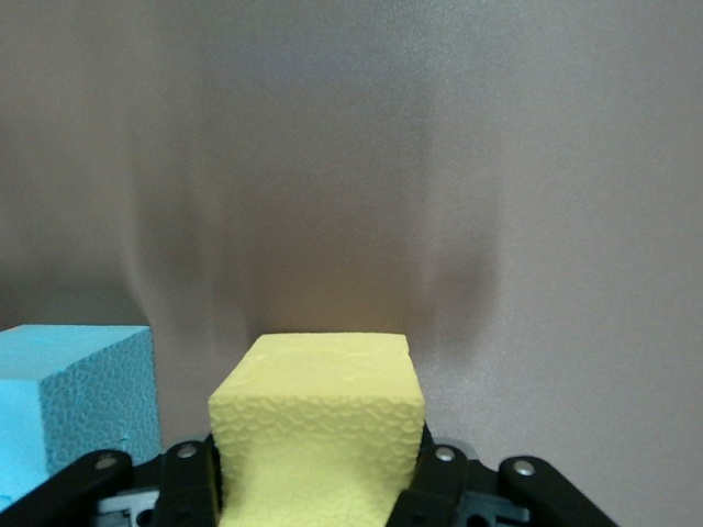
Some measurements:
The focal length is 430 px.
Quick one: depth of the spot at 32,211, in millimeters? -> 180 mm.
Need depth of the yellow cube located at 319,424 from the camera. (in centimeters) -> Depth: 11.5 cm.
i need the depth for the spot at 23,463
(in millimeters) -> About 129 mm.
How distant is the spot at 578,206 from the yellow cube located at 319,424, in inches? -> 4.8 in or so.
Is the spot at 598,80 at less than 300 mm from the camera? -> Yes.
